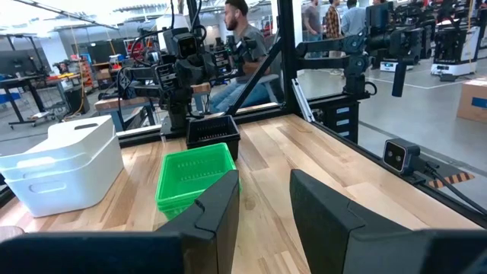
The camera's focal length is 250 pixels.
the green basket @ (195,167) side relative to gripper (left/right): left
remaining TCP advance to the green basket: 32.5 cm
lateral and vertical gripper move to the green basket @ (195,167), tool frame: left: 10.7 cm and down: 15.6 cm
